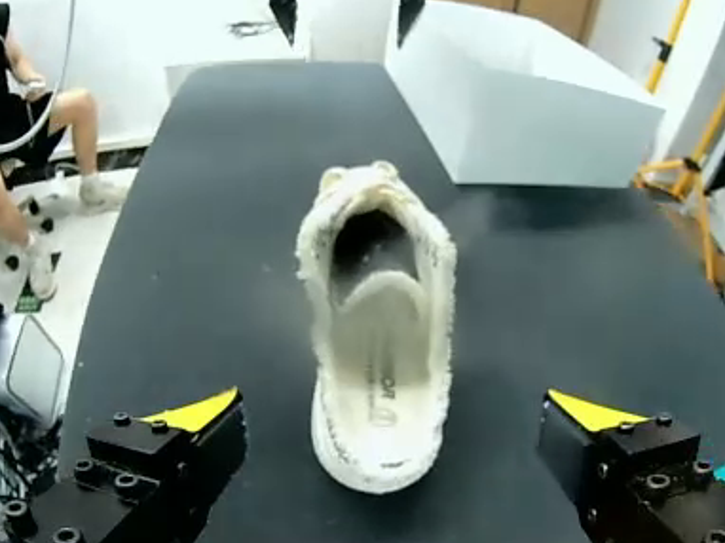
Compute the depth of the insole at (380, 350) in camera coordinates. Don't use digits. -> Twenty-five centimetres.
How far is the spot at (348, 179) from where the picture was taken? Don't use digits. -> Twenty-nine centimetres.
How much distance separates the camera from the spot at (278, 103)? Don't use digits. -> Fifty-three centimetres.
Is the spot at (259, 310) out past 21 centimetres from the camera? -> Yes.
